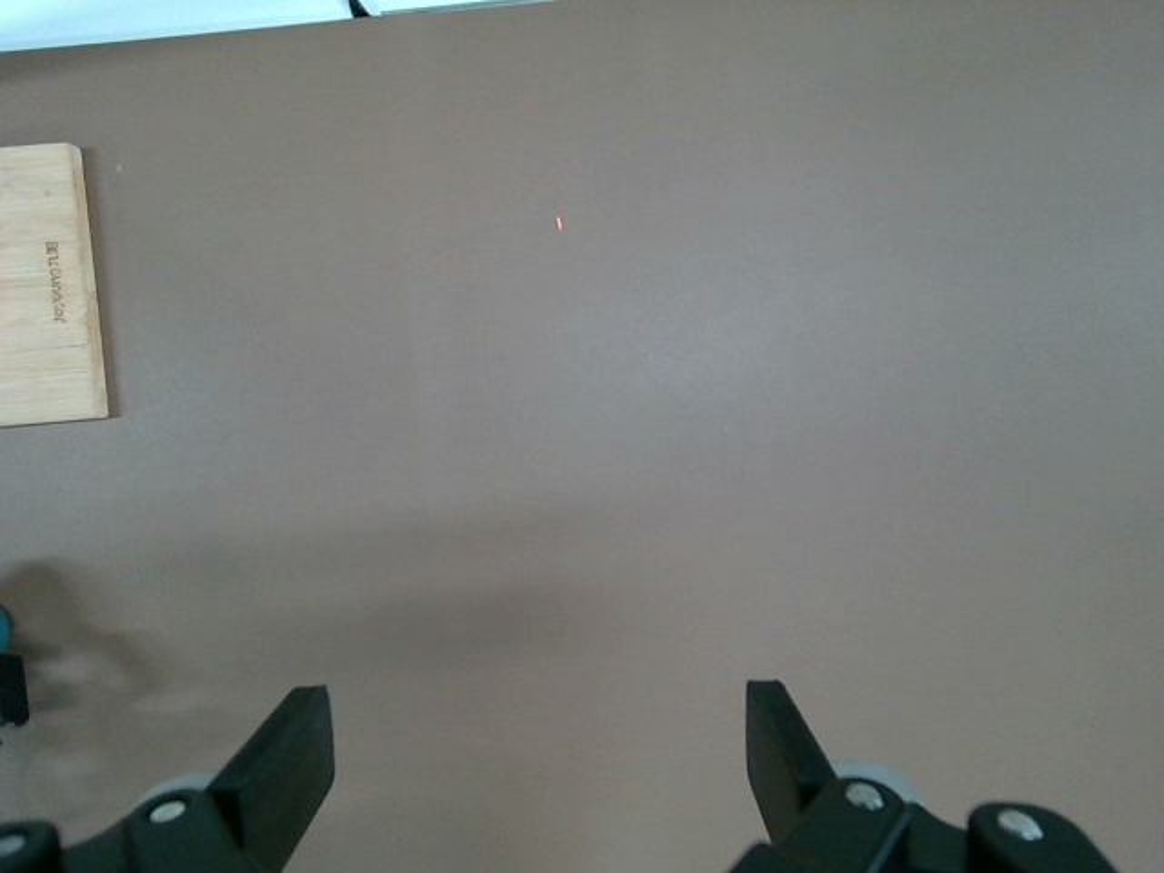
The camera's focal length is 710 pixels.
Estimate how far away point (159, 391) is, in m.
0.621
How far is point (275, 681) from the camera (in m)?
0.626
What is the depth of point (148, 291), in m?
0.619
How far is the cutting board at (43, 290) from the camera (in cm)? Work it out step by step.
Real size ≈ 23.7 cm
Edges: (31, 145), (54, 421)
Size in pixels = √((54 - 31)² + (421 - 145)²) = 277 px
Distance from the camera = focal length · real size / size in pixels = 710 · 23.7 / 277 = 60.7 cm
